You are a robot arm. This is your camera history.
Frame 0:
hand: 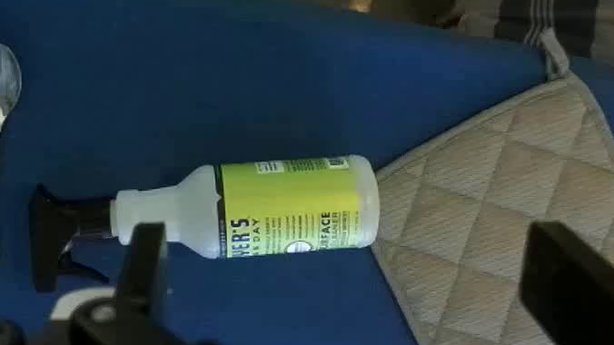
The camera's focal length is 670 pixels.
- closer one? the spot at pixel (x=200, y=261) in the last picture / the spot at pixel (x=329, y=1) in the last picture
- The spot at pixel (x=200, y=261) in the last picture
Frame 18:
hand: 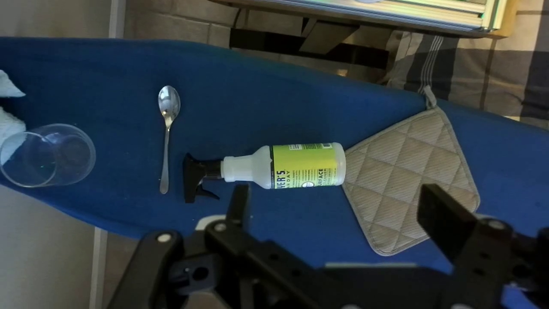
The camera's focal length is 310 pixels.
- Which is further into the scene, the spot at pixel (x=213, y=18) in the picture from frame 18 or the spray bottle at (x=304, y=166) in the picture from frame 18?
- The spot at pixel (x=213, y=18) in the picture from frame 18
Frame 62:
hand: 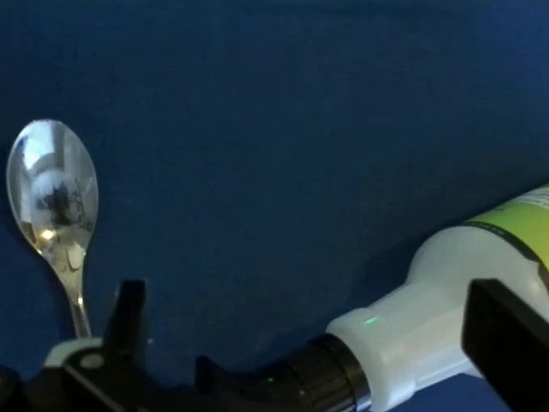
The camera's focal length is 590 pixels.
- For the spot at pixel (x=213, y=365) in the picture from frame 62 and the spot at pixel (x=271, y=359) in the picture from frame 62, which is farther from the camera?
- The spot at pixel (x=271, y=359) in the picture from frame 62
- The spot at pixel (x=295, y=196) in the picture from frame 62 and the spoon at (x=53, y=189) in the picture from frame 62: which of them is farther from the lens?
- The spot at pixel (x=295, y=196) in the picture from frame 62
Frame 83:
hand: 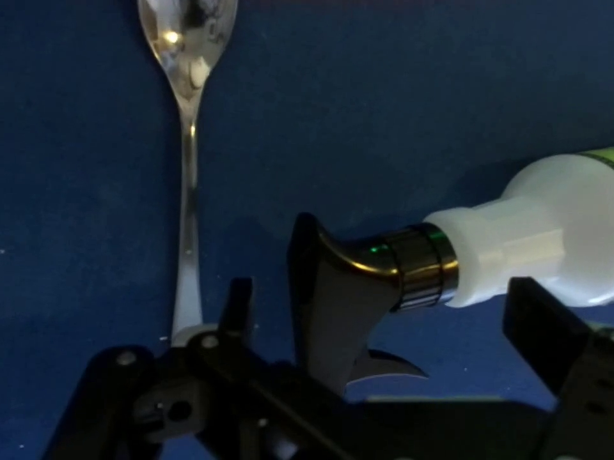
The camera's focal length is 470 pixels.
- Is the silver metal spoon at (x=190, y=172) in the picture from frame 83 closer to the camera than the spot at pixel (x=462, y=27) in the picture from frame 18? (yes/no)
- Yes
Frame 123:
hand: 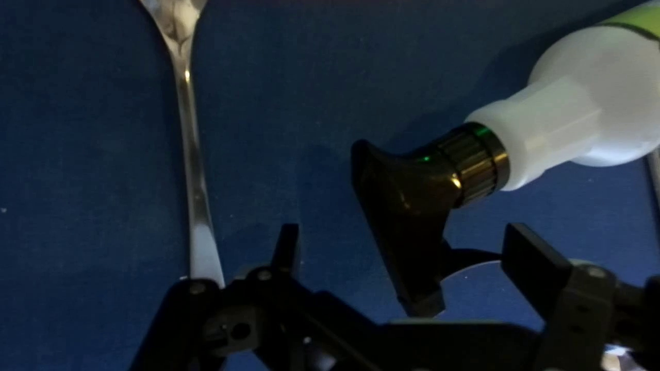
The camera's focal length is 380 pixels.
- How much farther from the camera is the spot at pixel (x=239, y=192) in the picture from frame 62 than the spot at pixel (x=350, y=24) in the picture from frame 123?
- 9.8 cm
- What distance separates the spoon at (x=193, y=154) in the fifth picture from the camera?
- 14.7 cm
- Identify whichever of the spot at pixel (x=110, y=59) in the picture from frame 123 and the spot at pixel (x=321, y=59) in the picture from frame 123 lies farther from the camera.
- The spot at pixel (x=321, y=59) in the picture from frame 123
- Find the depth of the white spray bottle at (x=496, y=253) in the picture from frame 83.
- 18.0 cm
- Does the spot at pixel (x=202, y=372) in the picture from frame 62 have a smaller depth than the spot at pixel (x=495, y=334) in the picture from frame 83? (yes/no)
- Yes
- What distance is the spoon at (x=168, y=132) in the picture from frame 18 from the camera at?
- 50.4 cm
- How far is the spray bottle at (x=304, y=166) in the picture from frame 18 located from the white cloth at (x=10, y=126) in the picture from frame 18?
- 43.8 cm
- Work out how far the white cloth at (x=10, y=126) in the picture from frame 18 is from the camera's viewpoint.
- 46.4 cm
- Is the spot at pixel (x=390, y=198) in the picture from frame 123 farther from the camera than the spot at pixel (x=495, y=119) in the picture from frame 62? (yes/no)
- No
